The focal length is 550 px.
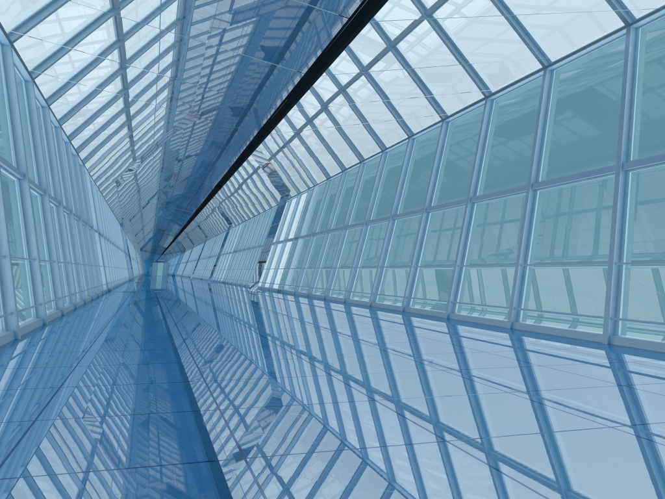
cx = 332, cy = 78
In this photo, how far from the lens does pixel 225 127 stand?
11772 mm

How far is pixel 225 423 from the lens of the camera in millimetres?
3026

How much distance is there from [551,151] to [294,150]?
36.8 metres

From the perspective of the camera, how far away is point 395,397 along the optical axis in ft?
12.1

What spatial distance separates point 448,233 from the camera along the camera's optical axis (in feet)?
119

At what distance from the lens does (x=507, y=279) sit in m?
38.1

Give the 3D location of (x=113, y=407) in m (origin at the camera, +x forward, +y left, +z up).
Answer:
(3.36, 1.34, -2.01)

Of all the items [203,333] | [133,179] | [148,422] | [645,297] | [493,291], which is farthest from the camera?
[645,297]

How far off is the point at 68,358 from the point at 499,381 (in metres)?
3.89

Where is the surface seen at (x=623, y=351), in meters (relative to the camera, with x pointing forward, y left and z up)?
(6.03, -3.20, -3.00)

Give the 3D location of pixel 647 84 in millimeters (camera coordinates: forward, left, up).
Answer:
(51098, -29301, -563)

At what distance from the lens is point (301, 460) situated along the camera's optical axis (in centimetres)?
243

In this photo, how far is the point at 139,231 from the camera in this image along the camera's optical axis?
50.1 m

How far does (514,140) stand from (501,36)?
39.0 meters

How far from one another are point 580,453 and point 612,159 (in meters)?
50.8

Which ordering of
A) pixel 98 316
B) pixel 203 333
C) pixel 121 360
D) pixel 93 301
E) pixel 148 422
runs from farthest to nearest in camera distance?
pixel 93 301 → pixel 98 316 → pixel 203 333 → pixel 121 360 → pixel 148 422

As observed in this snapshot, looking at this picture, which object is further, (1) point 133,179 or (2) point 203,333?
(1) point 133,179

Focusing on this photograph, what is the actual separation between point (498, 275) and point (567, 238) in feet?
28.3

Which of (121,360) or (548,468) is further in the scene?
(121,360)

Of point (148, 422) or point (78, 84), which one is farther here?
point (78, 84)

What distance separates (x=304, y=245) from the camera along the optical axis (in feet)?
126

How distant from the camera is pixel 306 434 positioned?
2.84m

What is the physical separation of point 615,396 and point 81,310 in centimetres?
1063
